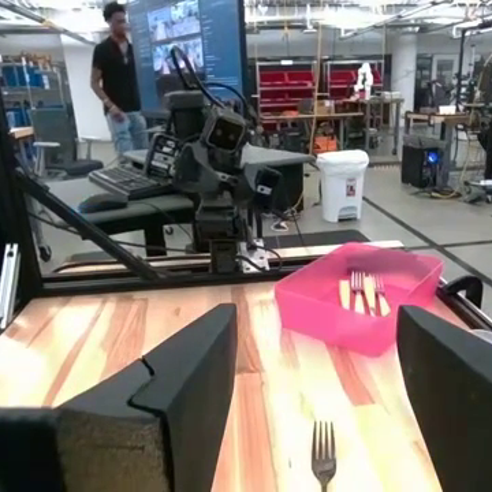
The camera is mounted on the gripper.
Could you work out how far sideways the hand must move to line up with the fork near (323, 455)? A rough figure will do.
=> 36 mm right
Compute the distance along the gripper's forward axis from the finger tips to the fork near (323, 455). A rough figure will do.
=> Approx. 245 mm
